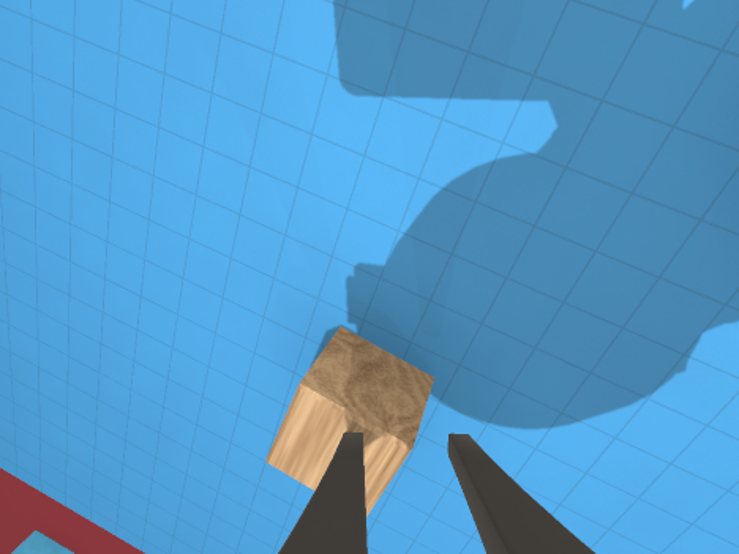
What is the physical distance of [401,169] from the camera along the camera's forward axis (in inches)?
6.05

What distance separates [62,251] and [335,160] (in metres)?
0.143

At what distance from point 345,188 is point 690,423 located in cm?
13.7

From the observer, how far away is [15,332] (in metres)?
0.249

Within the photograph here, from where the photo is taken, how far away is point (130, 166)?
0.185m

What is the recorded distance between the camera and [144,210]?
19.1cm

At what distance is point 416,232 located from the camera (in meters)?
0.161

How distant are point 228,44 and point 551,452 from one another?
0.182 metres

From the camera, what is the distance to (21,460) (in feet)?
0.978

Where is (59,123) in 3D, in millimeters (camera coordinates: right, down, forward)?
(-123, -61, 187)

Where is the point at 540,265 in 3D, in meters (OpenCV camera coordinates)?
(0.054, -0.004, 0.153)

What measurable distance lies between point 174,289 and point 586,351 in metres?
0.162

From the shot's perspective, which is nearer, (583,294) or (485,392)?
(583,294)

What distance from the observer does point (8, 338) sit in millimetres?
252

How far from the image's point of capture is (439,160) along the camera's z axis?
0.149 m
